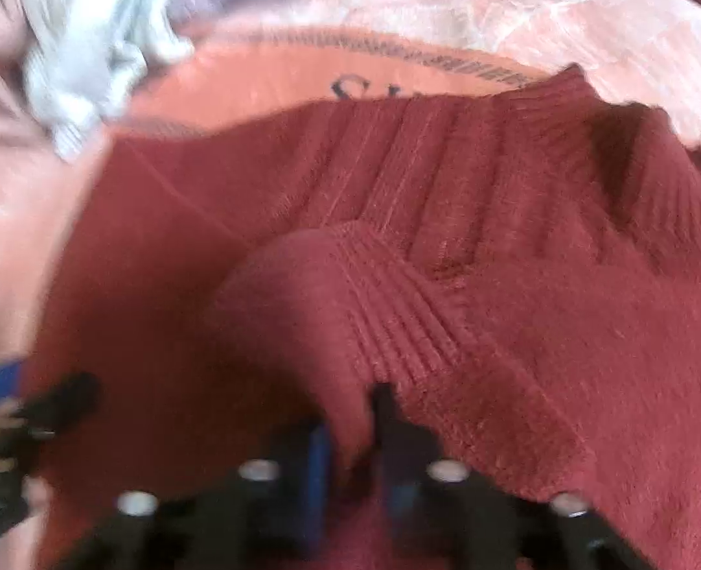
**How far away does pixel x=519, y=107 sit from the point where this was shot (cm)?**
Around 18.0 cm

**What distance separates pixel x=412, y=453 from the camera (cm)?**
Around 8.8 cm

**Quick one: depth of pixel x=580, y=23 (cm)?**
Around 22.5 cm

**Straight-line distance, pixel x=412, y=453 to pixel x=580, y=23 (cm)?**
Around 32.8 cm

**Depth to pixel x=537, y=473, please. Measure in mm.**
Around 109 mm

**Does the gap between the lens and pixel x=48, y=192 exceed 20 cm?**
Yes

